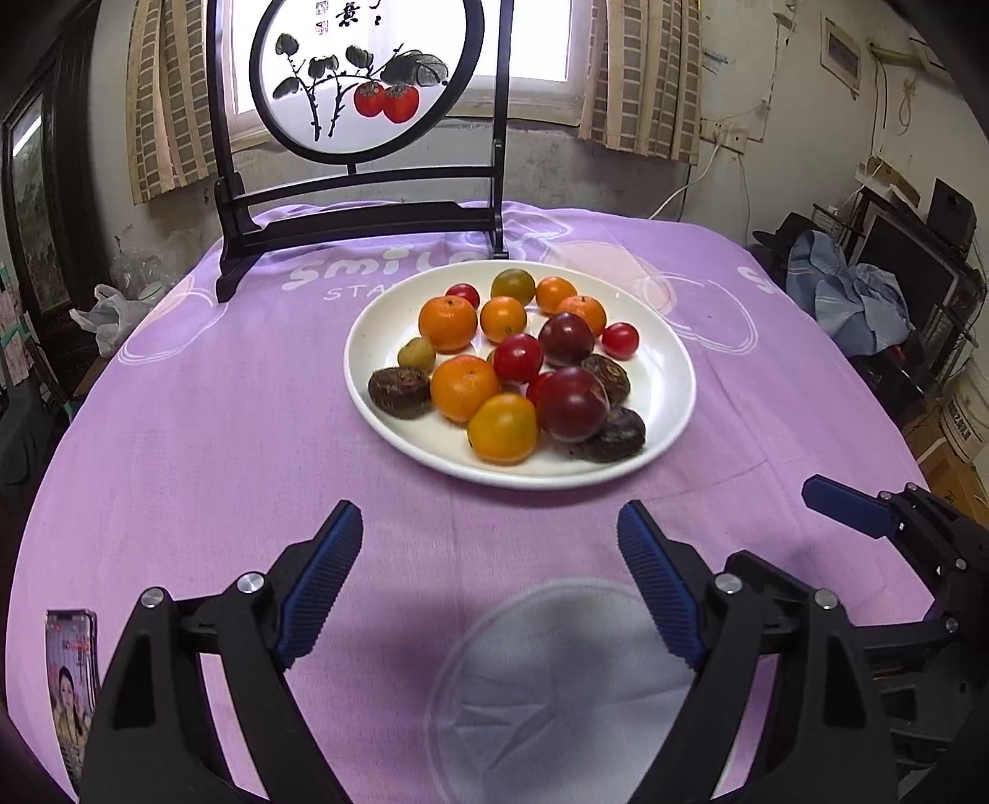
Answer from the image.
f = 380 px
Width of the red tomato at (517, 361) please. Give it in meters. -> 0.03 m.
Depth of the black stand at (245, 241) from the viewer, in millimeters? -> 393 mm.
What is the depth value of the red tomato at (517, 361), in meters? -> 0.23 m.
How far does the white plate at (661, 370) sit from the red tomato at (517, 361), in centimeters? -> 13 cm.
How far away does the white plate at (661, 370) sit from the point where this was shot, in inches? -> 11 in.
